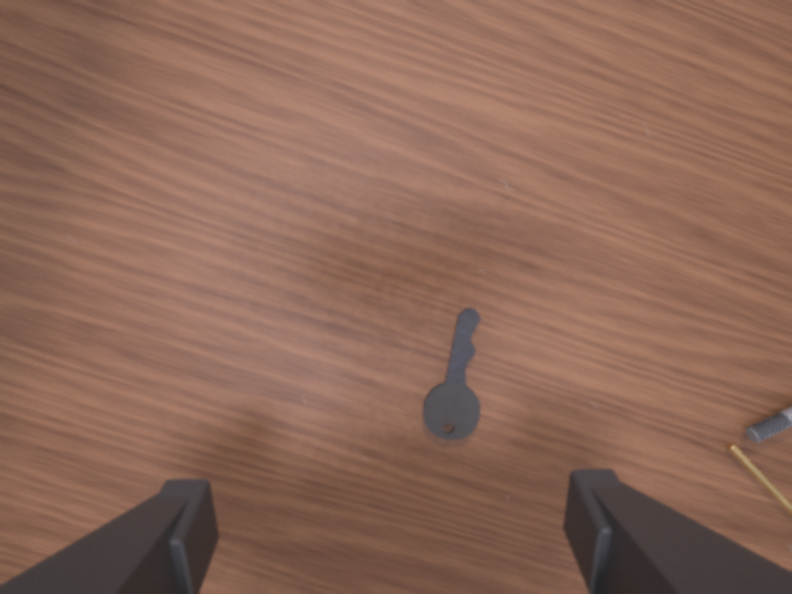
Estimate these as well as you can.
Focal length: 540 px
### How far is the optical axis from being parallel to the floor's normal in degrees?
5

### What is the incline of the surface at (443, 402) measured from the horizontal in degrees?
0

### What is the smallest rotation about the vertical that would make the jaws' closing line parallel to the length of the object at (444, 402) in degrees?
87

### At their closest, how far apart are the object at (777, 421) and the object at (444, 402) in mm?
97

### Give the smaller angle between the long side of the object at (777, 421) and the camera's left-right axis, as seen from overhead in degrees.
24

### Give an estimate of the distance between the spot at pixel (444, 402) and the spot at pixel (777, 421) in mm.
118

